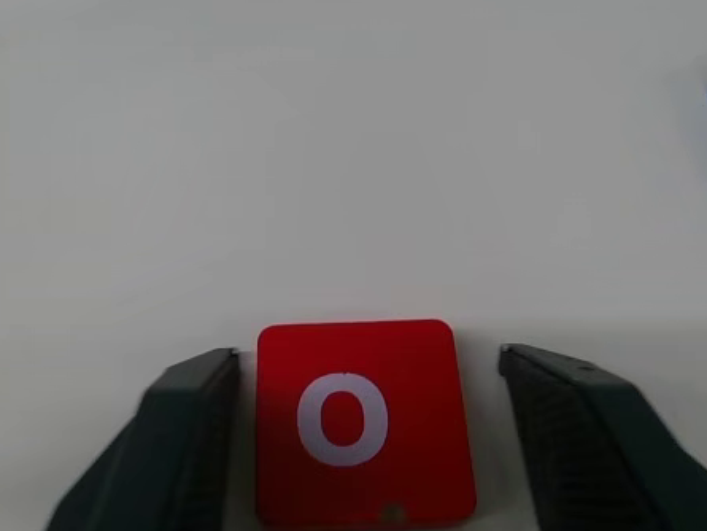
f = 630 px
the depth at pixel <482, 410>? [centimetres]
11.0 centimetres
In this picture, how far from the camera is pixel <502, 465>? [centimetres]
10.5 centimetres
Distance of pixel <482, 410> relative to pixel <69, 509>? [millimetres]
70 millimetres
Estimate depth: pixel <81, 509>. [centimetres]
6.2 centimetres
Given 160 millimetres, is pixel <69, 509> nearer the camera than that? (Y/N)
Y
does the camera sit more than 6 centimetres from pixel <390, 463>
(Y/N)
Y
